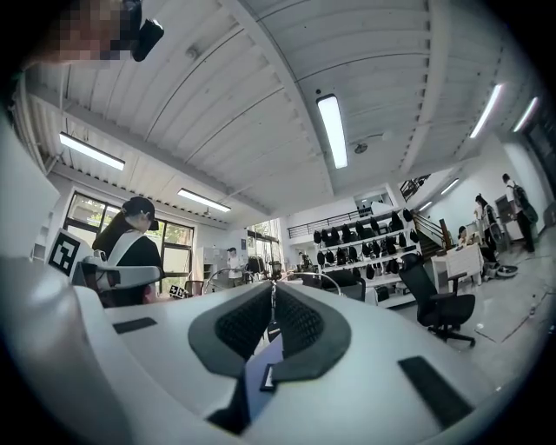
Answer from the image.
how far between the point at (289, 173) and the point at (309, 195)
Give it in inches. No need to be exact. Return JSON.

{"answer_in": 45}

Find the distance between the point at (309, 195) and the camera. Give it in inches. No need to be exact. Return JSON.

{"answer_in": 136}

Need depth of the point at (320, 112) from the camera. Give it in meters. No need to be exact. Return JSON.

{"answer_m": 1.08}

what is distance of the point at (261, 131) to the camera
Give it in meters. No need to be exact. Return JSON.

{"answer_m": 1.62}

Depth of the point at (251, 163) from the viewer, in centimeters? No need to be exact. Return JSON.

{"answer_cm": 220}

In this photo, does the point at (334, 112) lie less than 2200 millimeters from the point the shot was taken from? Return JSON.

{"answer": true}

